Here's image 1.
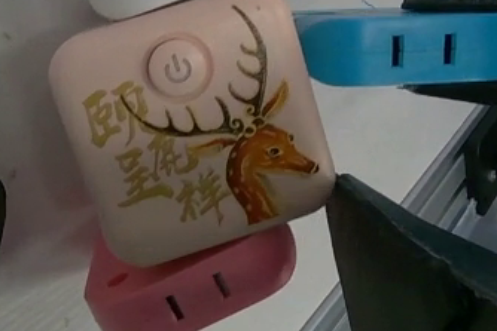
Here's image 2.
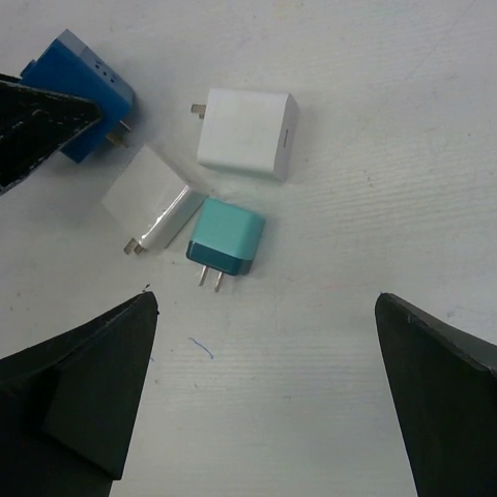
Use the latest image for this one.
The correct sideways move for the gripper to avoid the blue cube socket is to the right.
